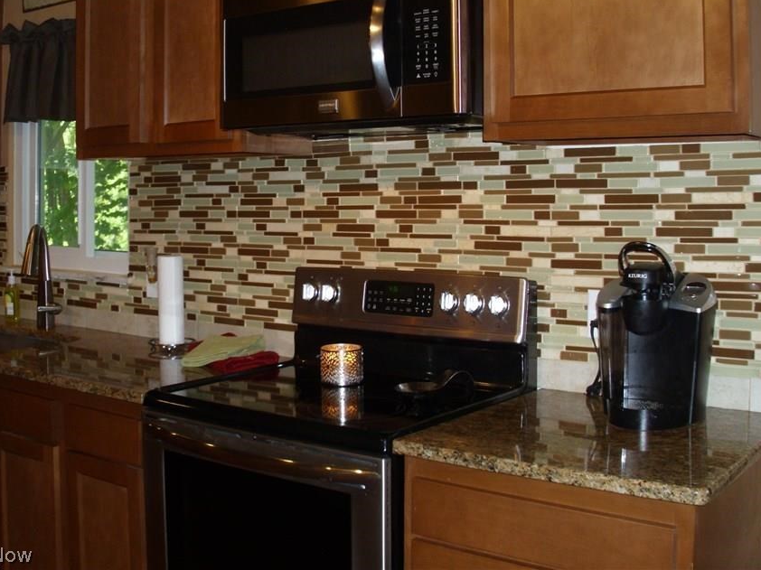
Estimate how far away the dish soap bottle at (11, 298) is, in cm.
385.6
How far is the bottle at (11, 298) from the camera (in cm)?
385.6
